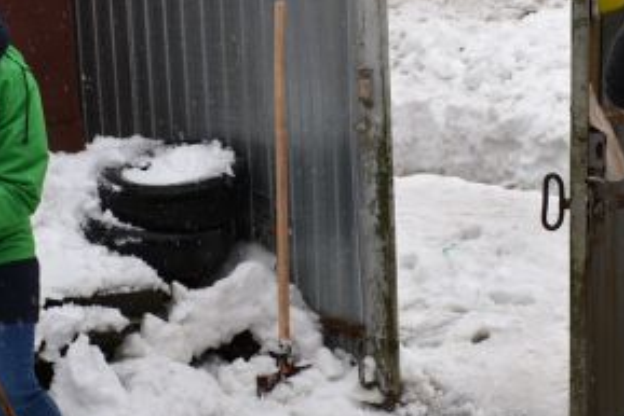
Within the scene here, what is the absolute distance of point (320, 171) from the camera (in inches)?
240

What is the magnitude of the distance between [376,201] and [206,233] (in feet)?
3.58

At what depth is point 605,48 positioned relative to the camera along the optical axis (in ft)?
12.6

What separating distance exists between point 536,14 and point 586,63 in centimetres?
1032

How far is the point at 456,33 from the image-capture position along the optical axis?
13.0 metres

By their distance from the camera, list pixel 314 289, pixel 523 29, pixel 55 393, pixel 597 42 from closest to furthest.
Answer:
pixel 597 42 < pixel 55 393 < pixel 314 289 < pixel 523 29

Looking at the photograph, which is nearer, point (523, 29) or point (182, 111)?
point (182, 111)

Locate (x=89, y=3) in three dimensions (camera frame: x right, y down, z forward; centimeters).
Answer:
(-139, -128, 735)

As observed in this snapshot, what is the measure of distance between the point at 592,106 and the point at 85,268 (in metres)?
3.25

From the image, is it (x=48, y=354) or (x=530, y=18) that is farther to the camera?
(x=530, y=18)

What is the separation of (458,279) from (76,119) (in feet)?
8.76

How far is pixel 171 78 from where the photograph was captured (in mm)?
6882

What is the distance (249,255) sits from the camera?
6595 millimetres

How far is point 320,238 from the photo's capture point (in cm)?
621

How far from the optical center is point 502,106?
37.2ft

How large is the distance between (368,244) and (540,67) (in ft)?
21.8

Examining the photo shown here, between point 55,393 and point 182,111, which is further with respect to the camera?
point 182,111

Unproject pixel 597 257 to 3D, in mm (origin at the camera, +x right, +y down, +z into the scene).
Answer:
(864, 151, 3581)

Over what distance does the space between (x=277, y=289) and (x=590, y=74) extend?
10.5 feet

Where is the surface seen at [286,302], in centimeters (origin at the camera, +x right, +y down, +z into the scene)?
(-13, 49, 606)

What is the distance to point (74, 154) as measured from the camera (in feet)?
23.5

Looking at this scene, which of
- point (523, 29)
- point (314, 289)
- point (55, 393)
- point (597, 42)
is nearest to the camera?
point (597, 42)

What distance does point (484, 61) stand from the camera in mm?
12212
